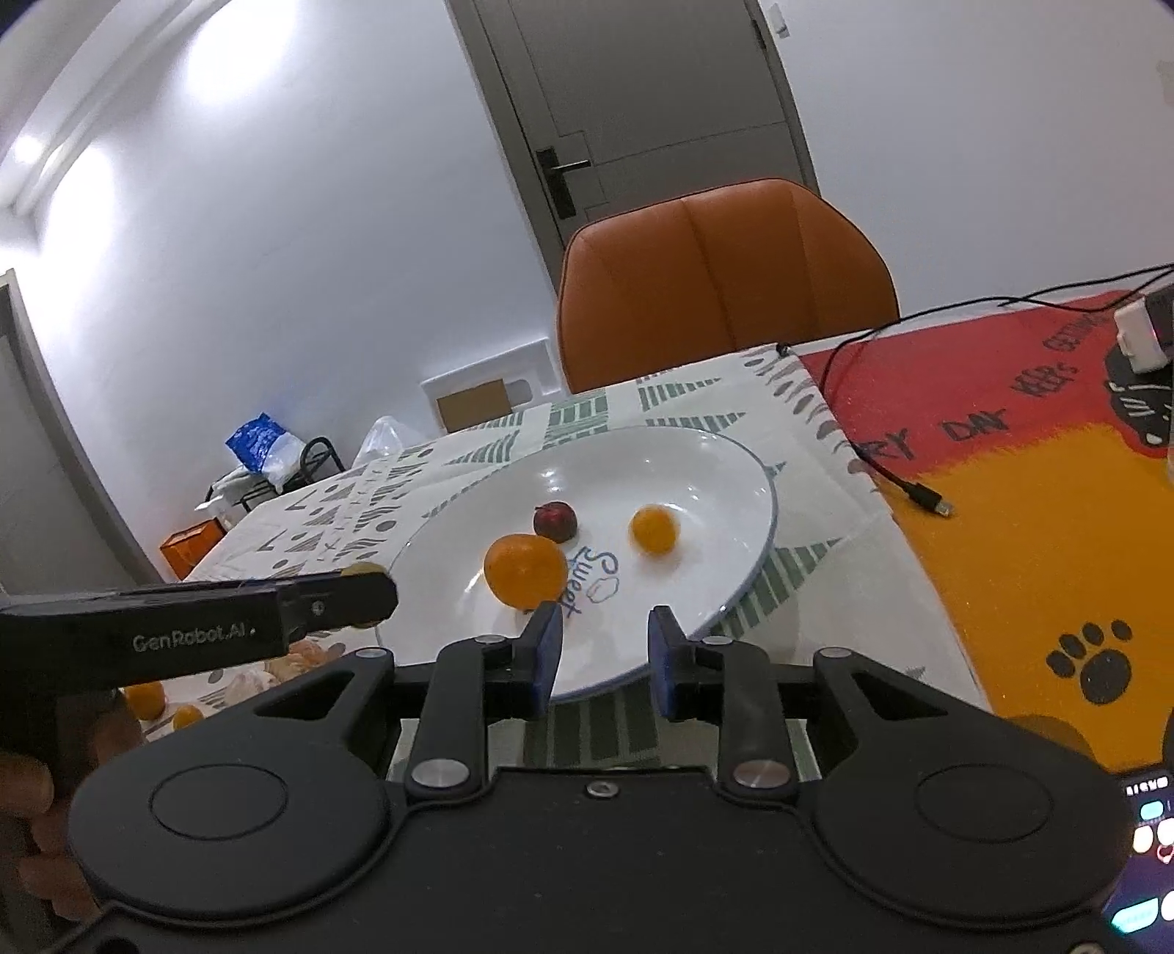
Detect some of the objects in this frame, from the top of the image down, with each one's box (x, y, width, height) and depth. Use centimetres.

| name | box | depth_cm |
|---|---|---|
| gray door | [474, 0, 338, 242] | 136.1 |
| brown leather chair | [557, 179, 341, 214] | 73.0 |
| black USB cable | [818, 262, 356, 255] | 25.5 |
| blue plastic packet | [225, 413, 61, 60] | 174.7 |
| white plastic bag | [352, 415, 52, 52] | 171.0 |
| white oval plate | [379, 426, 398, 274] | 27.8 |
| white plastic bag | [262, 432, 43, 61] | 177.5 |
| dark red fruit | [533, 501, 45, 43] | 31.9 |
| orange fruit | [630, 505, 49, 51] | 27.8 |
| orange box | [160, 520, 65, 60] | 206.5 |
| orange fruit | [484, 534, 85, 77] | 26.4 |

